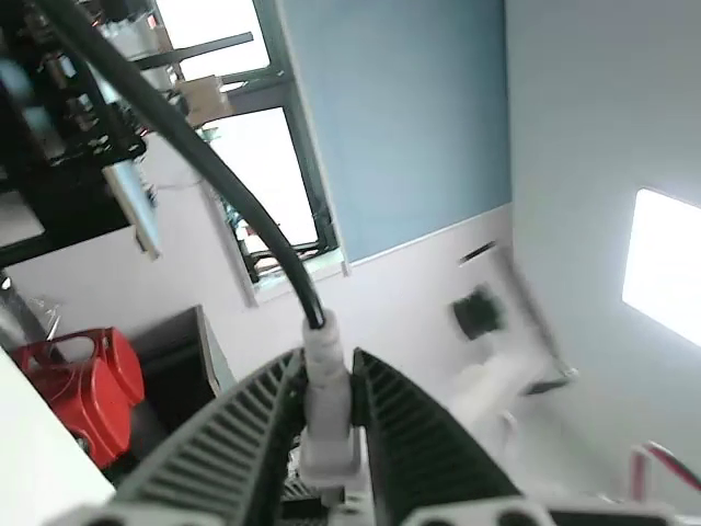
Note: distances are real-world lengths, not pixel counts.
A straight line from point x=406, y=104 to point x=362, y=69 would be 0.25 m long.
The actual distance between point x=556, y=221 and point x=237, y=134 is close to 1.42 m.
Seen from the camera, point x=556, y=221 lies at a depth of 2.17 m.
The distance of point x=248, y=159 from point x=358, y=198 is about 0.50 m.
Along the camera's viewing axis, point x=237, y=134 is 2.05 m out.
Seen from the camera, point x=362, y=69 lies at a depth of 1.98 m.
